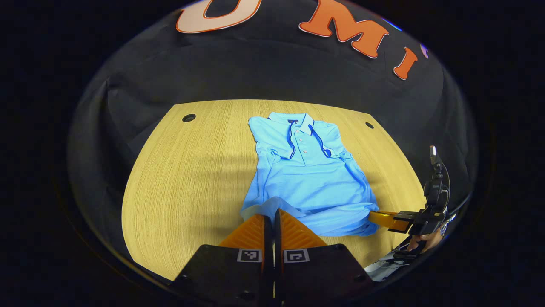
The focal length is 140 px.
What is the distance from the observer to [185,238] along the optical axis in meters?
0.18

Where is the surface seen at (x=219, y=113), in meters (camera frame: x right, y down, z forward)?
(-0.201, -0.193, 0.472)

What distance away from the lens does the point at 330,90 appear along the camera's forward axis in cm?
50.1

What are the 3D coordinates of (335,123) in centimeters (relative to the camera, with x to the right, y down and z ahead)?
(26.9, -16.3, 52.3)

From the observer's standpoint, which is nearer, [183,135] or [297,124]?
[183,135]

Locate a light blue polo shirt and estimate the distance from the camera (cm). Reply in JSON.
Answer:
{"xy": [306, 174], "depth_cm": 32.4}

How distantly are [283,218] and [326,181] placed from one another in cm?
23.0

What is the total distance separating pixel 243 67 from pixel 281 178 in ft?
1.46

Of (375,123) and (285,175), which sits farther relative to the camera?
(375,123)

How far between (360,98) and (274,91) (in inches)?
17.56

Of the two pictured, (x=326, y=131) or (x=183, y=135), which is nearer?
(x=183, y=135)

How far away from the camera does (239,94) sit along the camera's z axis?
509 millimetres

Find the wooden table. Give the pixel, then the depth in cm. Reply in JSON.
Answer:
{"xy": [187, 179], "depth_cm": 27.0}

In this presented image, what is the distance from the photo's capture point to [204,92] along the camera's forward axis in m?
0.46

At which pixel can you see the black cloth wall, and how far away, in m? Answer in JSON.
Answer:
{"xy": [263, 71], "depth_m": 0.414}

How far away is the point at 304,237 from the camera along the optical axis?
0.09 metres

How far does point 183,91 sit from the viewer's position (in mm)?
418

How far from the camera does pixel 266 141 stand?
1.240 feet

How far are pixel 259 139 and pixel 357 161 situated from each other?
327 millimetres

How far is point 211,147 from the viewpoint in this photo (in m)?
0.35
